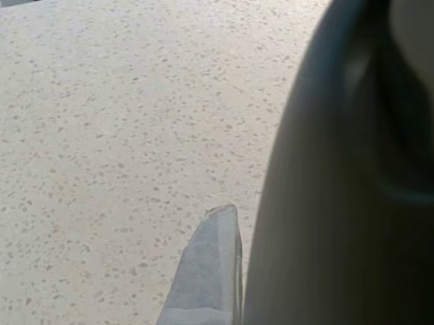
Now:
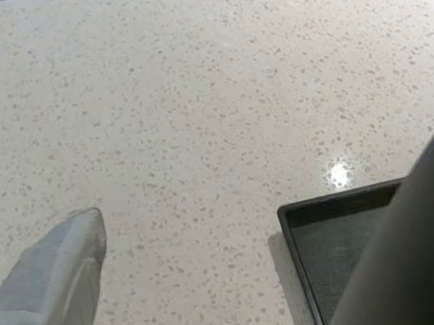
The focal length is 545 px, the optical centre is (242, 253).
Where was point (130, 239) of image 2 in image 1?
[133, 257]
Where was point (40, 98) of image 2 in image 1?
[41, 109]
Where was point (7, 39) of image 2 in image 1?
[9, 48]
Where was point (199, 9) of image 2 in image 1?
[204, 15]
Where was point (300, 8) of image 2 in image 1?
[309, 13]
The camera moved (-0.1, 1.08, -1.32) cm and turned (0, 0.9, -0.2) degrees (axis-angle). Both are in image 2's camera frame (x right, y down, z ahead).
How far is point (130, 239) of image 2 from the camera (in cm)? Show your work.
Match in image 1: (133, 257)
Lens distortion: small
Corrected for the turn = (133, 257) rotated by (0, -0.9, 0.2) degrees = (124, 257)
Shift in y = 257 − 239 = 18 px
Pixels from centre = 257 − 253 = 4 px
Depth = (focal length × move down − pixels from centre × move ahead) / shift = (545 × 1.08 − 4 × (-1.32)) / 18 = (588.6 − (-5.28)) / 18 = 593.88 / 18 = 33.0 cm
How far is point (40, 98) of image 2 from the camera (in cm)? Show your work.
Match in image 1: (41, 109)
Lens distortion: small
Corrected for the turn = (41, 109) rotated by (0, -0.9, 0.2) degrees = (32, 107)
Shift in y = 107 − 98 = 9 px, too small to triangulate
Estimated depth ≈ 41.2 cm
